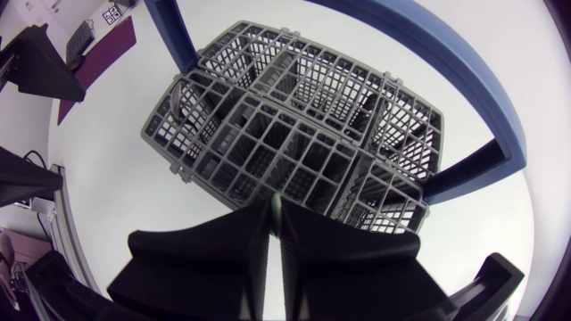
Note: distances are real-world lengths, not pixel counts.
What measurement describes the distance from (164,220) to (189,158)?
15.9 cm

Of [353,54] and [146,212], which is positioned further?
[353,54]

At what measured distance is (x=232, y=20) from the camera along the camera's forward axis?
13.73 inches

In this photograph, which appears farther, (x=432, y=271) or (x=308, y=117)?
(x=432, y=271)

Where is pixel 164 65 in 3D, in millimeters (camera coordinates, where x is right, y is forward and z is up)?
(-215, 321, 162)

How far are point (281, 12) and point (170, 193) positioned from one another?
15.36 inches

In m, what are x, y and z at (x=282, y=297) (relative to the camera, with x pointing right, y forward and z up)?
(0.006, 0.197, -0.176)

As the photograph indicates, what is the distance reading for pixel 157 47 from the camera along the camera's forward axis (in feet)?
1.127

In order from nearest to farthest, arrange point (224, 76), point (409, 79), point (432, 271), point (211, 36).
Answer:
point (224, 76) → point (432, 271) → point (409, 79) → point (211, 36)

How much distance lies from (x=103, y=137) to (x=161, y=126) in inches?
10.99

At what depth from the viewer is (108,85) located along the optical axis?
1.073ft

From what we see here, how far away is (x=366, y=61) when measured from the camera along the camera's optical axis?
11.65 inches

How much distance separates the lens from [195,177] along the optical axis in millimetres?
126

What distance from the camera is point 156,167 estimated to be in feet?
0.843

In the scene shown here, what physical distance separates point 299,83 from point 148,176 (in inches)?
9.79

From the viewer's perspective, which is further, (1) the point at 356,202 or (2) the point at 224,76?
(2) the point at 224,76

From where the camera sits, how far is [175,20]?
10.3cm

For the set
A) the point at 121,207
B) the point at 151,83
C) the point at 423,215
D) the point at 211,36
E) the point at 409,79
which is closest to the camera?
the point at 423,215

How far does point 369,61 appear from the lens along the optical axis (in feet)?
0.972

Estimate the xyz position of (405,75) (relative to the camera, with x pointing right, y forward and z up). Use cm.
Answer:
(22.4, 28.6, 13.1)

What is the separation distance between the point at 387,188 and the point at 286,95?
0.094 meters

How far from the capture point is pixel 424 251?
0.198 metres

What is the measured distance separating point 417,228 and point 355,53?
0.296 metres
